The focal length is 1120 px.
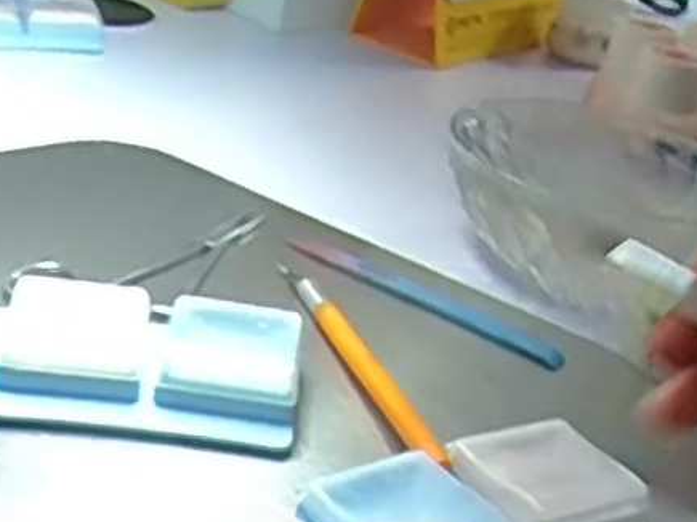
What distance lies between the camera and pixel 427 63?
70.9cm

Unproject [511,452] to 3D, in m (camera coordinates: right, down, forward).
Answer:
(0.045, 0.053, 0.311)

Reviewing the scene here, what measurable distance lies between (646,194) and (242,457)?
8.79 inches

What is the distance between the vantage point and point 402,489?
0.289 metres

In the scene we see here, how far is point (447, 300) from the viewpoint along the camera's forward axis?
1.363 ft

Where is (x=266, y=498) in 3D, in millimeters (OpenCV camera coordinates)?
(-21, 61, 285)

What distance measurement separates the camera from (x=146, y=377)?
0.323 m

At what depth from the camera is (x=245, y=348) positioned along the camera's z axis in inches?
13.29

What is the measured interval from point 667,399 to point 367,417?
0.104 m

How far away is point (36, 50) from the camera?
61.2 centimetres

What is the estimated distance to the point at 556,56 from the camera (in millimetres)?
791

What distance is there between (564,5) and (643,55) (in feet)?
0.666

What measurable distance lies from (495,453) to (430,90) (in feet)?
1.429

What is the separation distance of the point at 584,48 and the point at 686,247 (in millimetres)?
383

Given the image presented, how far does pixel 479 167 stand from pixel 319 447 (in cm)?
14.5

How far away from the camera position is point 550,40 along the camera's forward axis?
31.28 inches

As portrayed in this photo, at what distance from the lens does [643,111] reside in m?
0.586

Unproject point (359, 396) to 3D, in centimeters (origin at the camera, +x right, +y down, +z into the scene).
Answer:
(0.3, 4.2, 35.0)
